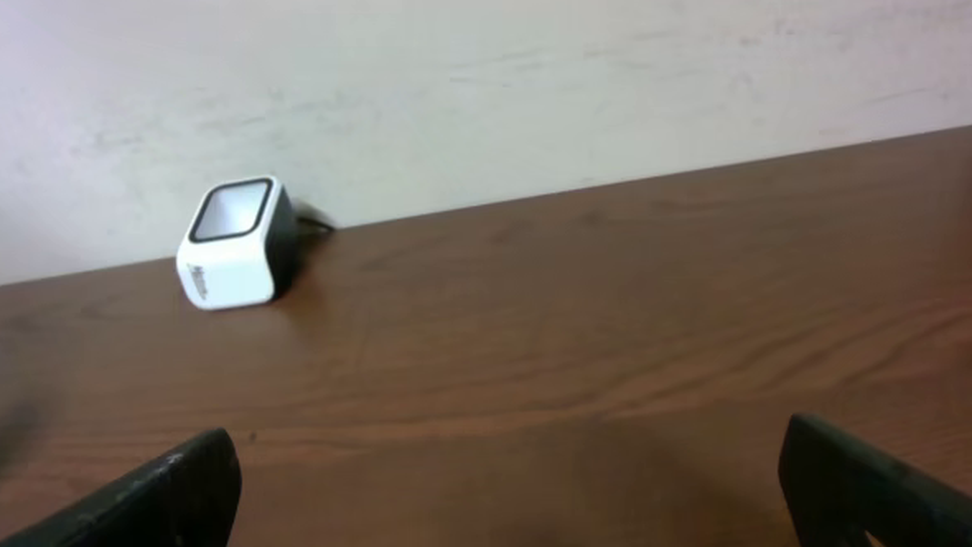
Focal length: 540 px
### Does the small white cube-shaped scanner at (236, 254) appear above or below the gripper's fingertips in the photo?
above

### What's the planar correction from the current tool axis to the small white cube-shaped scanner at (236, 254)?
left: 23.5cm / down: 10.8cm

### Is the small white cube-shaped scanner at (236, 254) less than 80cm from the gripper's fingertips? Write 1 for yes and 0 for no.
1

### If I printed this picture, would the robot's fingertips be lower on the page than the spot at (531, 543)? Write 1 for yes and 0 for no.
0

